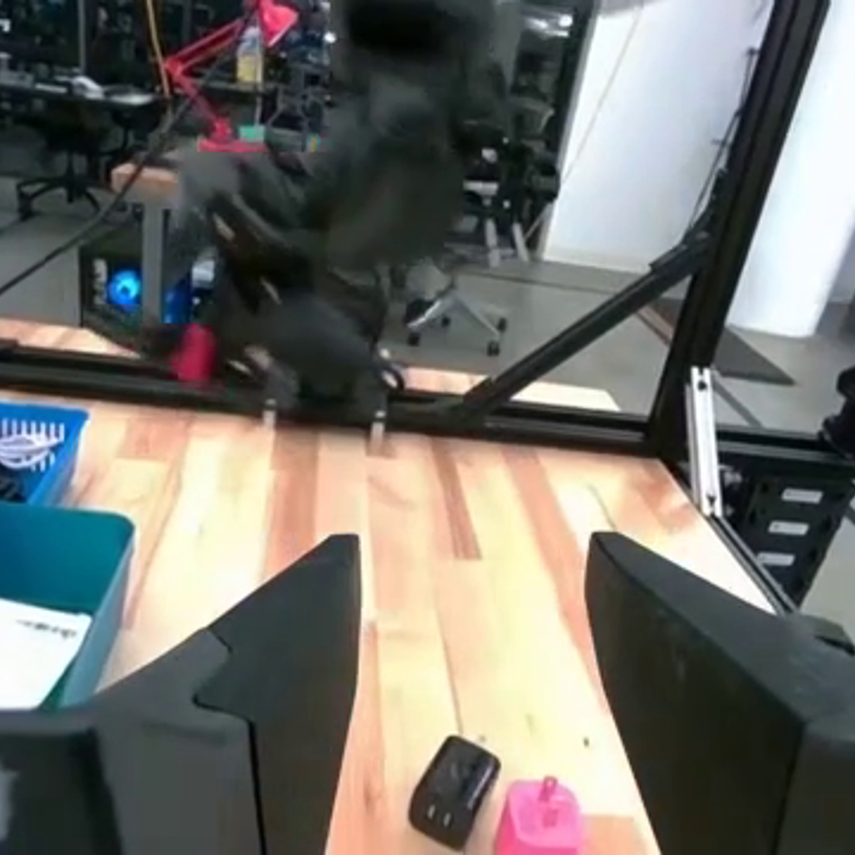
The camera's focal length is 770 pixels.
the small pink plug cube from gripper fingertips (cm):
29.8
